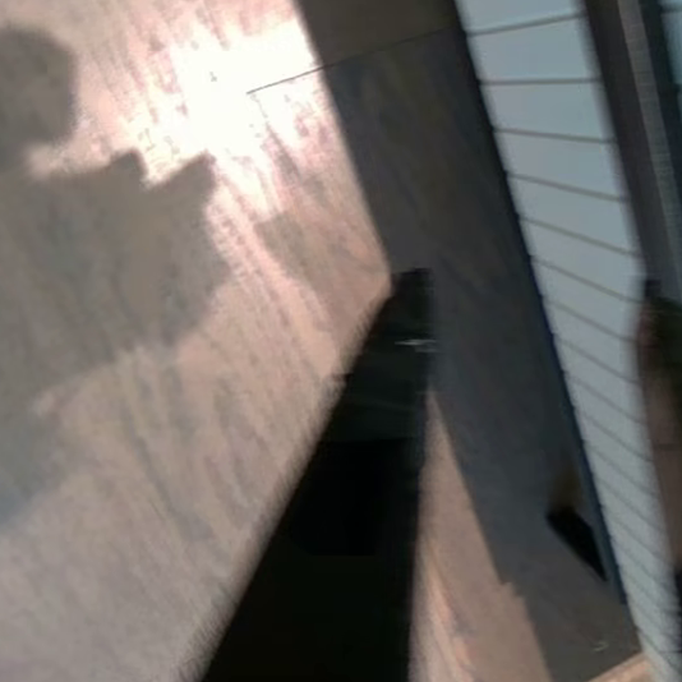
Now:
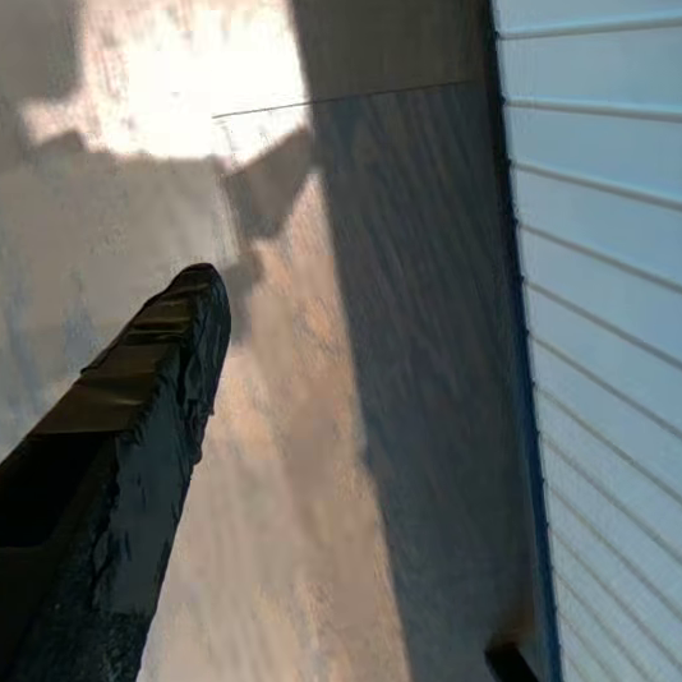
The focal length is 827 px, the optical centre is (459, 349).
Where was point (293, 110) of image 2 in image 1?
[308, 77]
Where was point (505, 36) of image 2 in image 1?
out of view
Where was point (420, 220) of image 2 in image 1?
[427, 151]
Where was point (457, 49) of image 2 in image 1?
[433, 2]
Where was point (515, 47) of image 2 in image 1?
out of view
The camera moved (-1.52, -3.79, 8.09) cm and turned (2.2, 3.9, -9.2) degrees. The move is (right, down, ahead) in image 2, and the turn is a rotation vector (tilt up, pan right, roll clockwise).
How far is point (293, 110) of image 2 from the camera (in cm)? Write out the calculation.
Same point in image 1: (308, 77)
Lens distortion: small
With the camera's turn undone = (308, 77) rotated by (-2.2, -3.9, 9.2) degrees = (295, 83)
Disparity in y = 83 - 110 = -27 px
Pixels from centre = 83 - 349 = -266 px
Depth = (focal length * move down - pixels from centre * move ahead) / disparity = (827 * (-3.79) - (-266) * 8.09) / (-27) = (-3134.33 - (-2151.94)) / (-27) = -982.39 / (-27) = 36.4 cm
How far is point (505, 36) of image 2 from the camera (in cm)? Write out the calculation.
Same point in image 1: out of view, so can't triangulate
Depth by eye ~ 26.7 cm
